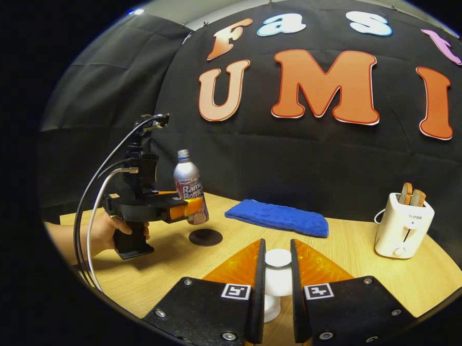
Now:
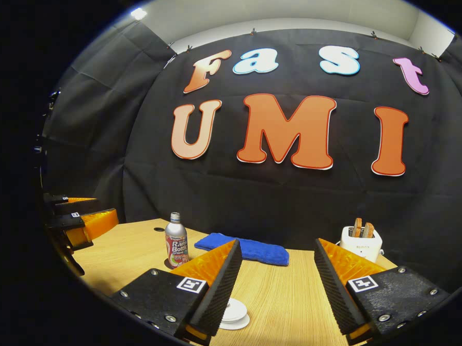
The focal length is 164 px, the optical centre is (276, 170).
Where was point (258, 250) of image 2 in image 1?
[295, 219]
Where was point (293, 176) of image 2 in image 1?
[335, 132]
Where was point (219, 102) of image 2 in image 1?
[247, 62]
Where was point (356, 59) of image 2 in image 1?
[386, 24]
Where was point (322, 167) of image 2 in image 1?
[368, 122]
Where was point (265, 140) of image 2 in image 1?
[302, 93]
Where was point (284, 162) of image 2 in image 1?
[324, 116]
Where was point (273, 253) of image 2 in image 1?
[312, 222]
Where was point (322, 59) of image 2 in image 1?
[351, 21]
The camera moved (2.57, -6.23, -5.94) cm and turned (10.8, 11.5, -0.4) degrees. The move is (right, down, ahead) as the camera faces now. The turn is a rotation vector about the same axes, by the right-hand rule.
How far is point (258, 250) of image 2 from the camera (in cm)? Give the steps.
In image 1: (295, 219)
Lens distortion: too large to triangulate
Depth ≈ 55.5 cm
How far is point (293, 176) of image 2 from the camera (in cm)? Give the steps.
In image 1: (335, 132)
Lens distortion: too large to triangulate
Depth ≈ 59.1 cm
